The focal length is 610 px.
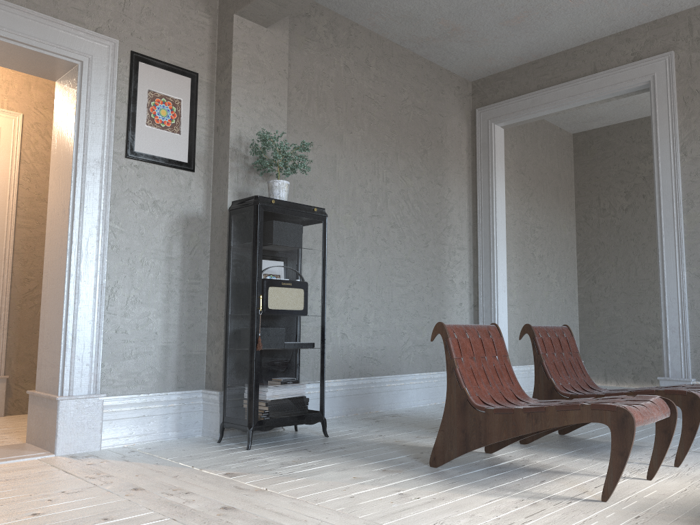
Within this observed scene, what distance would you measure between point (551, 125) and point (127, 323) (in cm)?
592

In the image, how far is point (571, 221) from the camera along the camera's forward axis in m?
7.92

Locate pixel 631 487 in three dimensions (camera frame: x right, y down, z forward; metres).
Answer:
(1.10, 0.97, 2.62)

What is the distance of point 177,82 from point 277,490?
8.81ft

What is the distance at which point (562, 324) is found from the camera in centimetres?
752

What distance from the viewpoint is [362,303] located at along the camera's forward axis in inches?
197

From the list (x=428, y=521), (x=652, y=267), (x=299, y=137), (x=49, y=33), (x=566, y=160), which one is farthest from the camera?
(x=566, y=160)

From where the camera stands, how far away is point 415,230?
18.3 ft

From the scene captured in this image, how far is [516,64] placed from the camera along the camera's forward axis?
6015 millimetres

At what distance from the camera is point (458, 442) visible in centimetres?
290

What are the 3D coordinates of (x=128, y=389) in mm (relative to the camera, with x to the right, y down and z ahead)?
(-1454, 746, 3561)

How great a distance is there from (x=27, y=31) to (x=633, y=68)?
4.55m

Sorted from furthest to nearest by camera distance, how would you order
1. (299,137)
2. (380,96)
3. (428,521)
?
(380,96) > (299,137) > (428,521)

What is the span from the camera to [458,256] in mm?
6038

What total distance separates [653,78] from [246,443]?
4327 millimetres

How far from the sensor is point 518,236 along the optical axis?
22.7 feet

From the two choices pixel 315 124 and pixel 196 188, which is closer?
pixel 196 188

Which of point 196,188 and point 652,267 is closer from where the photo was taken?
point 196,188

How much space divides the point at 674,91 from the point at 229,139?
3590 millimetres

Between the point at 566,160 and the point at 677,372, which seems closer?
the point at 677,372

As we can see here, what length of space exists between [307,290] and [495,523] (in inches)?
79.5

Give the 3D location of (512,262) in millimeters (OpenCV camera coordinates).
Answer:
(1523, 4, 6772)

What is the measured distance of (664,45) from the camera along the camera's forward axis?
507 cm
